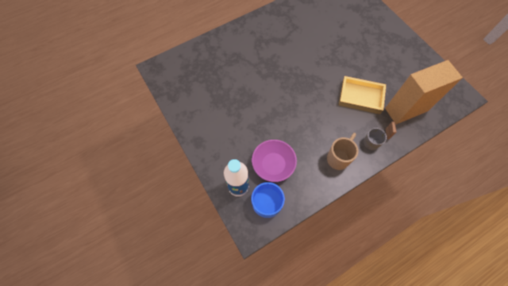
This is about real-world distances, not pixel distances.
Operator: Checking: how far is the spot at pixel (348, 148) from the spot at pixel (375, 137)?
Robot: 0.117m
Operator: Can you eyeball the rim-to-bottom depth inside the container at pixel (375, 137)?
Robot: 0.046m
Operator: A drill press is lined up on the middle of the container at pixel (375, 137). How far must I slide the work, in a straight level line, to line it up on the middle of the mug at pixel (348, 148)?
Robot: 0.123m
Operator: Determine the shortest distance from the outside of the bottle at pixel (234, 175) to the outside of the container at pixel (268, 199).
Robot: 0.023m
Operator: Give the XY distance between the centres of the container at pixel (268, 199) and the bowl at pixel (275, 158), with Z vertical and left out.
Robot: 0.120m
